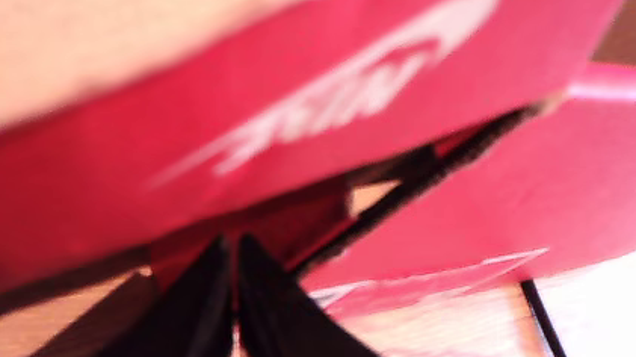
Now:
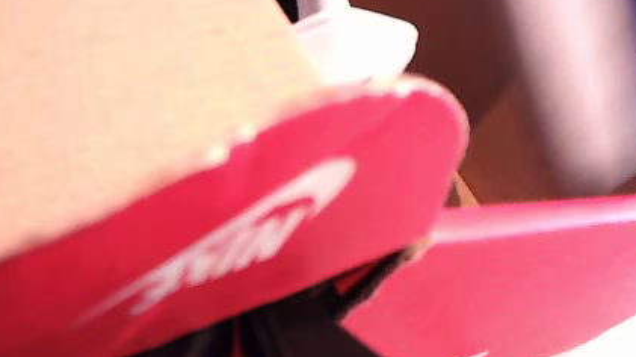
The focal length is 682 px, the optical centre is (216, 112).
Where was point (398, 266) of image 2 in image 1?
[520, 123]
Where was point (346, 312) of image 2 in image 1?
[444, 176]
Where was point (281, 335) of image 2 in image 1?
on the gripper
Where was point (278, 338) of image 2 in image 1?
on the gripper
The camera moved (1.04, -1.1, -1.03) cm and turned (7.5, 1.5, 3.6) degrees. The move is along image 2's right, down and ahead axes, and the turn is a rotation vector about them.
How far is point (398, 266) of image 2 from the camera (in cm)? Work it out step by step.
Same point in image 1: (520, 123)
Lens distortion: small
With the camera's turn undone = (520, 123) rotated by (-7.5, -1.5, -3.6) degrees = (504, 194)
Disparity in x = 504 - 398 = 106 px
Pixels from centre = 504 - 216 = 288 px
Depth = (focal length * move right - pixels from centre * move ahead) / disparity = (682 * 1.04 - 288 * (-1.03)) / 106 = (709.28 - (-296.64)) / 106 = 1005.92 / 106 = 9.5 cm
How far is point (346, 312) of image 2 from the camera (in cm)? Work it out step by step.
Same point in image 1: (444, 176)
Lens distortion: small
With the camera's turn undone = (444, 176) rotated by (-7.5, -1.5, -3.6) degrees = (435, 252)
Disparity in x = 435 - 346 = 89 px
Pixels from centre = 435 - 216 = 219 px
Depth = (focal length * move right - pixels from centre * move ahead) / disparity = (682 * 1.04 - 219 * (-1.03)) / 89 = (709.28 - (-225.57)) / 89 = 934.85 / 89 = 10.5 cm
